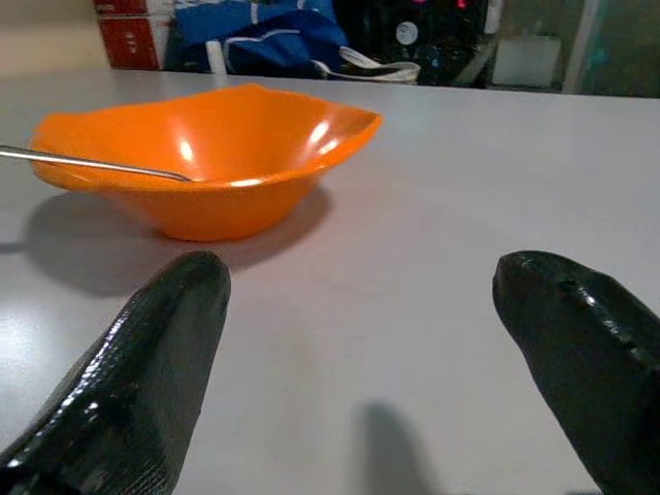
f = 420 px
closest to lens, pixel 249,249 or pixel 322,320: pixel 322,320
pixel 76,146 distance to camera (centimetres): 24.8
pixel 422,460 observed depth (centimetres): 12.4
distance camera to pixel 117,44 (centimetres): 89.4
